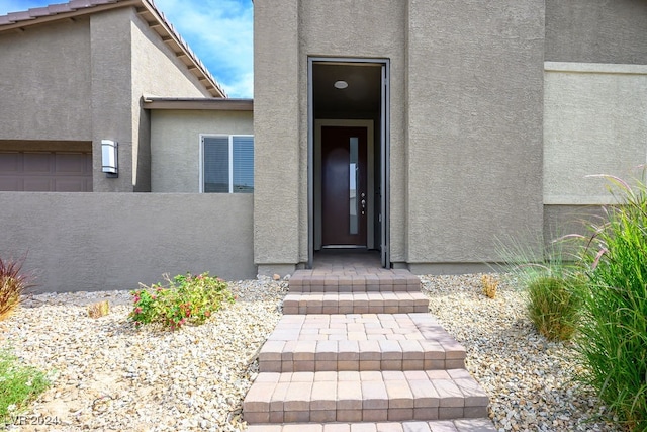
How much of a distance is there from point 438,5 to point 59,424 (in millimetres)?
6617

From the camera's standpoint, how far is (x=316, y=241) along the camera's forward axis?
25.7ft

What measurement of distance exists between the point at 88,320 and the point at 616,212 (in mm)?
5403

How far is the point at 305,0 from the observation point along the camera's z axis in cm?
511

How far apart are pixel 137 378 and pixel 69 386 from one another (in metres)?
0.52

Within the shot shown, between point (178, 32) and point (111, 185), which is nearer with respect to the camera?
point (111, 185)

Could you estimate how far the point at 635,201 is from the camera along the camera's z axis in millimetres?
2299

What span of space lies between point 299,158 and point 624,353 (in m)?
4.22

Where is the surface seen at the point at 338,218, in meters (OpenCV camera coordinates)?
(0.37, 0.05, 8.23)

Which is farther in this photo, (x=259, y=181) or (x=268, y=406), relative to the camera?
(x=259, y=181)

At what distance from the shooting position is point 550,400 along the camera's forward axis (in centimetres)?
247

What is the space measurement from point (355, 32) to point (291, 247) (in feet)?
11.6

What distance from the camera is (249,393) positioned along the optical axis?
248cm

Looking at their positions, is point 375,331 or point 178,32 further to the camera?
point 178,32

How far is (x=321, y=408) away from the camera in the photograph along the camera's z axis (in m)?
2.41

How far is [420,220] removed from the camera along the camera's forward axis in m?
5.11

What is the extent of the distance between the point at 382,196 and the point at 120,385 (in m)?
4.20

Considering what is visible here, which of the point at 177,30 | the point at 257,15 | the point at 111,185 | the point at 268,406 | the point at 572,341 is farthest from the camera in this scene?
the point at 177,30

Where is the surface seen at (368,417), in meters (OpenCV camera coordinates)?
(0.34, 1.50, 2.42)

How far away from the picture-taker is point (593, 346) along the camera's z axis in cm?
231

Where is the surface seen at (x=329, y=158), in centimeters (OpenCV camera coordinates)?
(14, -145, 816)

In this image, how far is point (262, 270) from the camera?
5070 millimetres

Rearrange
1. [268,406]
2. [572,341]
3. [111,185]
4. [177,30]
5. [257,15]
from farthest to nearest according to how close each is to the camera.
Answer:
[177,30] > [111,185] > [257,15] > [572,341] > [268,406]
